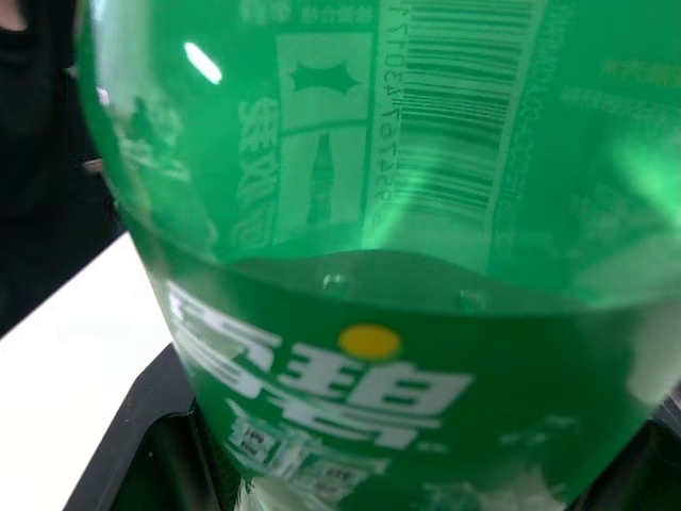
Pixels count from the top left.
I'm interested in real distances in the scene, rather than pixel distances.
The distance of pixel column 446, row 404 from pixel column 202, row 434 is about 4.3 cm.
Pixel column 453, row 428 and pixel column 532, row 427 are 0.8 cm apart.
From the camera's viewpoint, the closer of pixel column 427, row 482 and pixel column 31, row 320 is pixel column 427, row 482.
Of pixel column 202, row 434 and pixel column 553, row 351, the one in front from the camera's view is pixel column 553, row 351.
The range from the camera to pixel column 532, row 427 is 4.5 cm.
